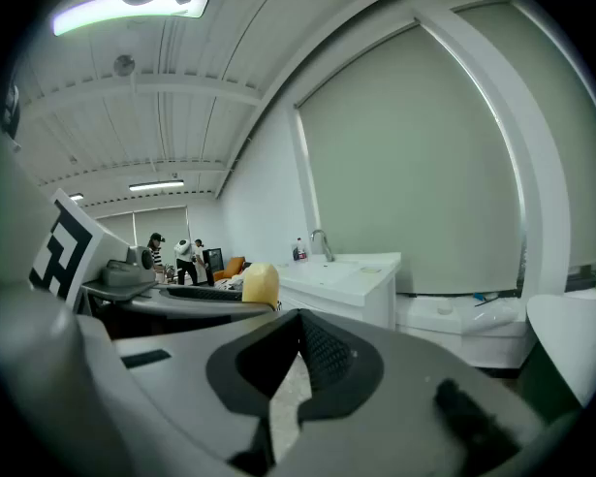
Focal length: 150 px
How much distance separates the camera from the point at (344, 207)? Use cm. Roughly 121.0 cm.
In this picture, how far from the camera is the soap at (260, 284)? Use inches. I'd estimate 4.6 in.
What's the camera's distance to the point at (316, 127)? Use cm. It's roughly 127.5 cm from the lens.
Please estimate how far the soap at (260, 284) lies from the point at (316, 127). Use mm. Around 1662 mm, point to point.
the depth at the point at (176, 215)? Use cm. About 360.8 cm from the camera.
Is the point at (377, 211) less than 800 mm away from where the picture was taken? No
